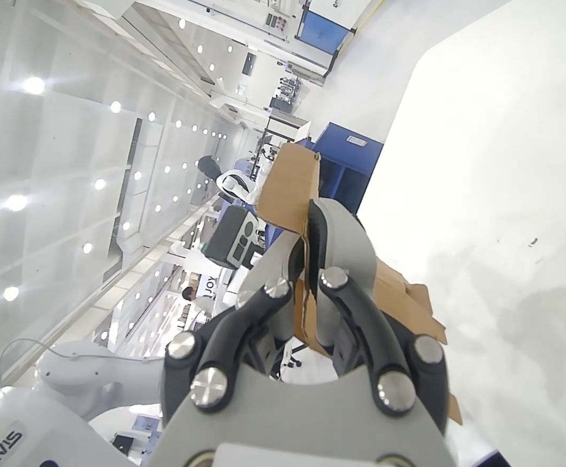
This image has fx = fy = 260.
more distant: the cardboard panel near <291, 181> or the surface at <537, 438>	The surface at <537, 438>
nearest to cam (the surface at <206, 125>|the surface at <334, 343>)	The surface at <334, 343>
the surface at <274, 415> camera range	5.8 cm
closest to lens, the surface at <384, 30> or the surface at <423, 2>	The surface at <423, 2>
lens-to-surface at <332, 308> distance	8.4 cm
